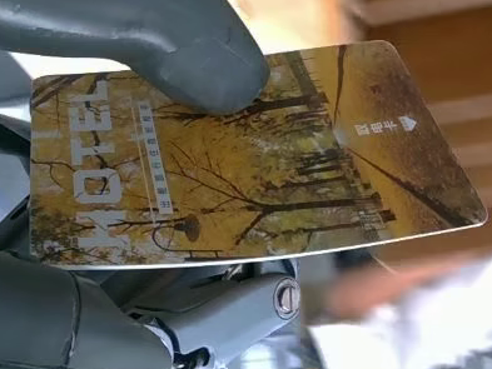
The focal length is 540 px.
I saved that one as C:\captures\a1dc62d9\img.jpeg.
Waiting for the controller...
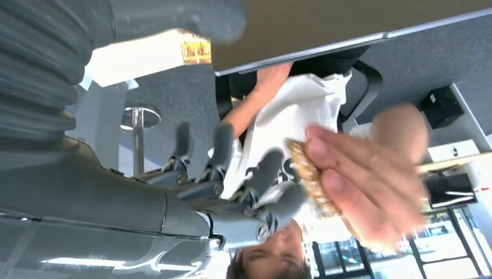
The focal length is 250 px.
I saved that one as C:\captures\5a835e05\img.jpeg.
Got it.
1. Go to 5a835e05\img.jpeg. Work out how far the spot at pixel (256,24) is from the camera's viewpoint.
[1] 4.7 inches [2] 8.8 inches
2
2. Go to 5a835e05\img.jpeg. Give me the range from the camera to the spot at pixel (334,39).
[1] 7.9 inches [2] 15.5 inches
1
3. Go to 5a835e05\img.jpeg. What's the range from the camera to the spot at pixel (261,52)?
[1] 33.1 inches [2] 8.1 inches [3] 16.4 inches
2
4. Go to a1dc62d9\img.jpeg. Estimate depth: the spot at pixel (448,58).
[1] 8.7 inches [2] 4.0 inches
1
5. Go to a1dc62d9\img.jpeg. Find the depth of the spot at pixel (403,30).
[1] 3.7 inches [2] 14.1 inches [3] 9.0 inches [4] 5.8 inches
3
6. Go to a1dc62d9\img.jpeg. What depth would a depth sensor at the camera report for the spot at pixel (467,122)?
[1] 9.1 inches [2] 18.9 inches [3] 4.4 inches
1
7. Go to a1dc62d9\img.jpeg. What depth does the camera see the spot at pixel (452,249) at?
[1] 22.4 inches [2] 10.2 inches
2
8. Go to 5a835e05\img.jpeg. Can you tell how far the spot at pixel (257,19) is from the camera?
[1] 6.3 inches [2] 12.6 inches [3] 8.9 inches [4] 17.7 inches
3
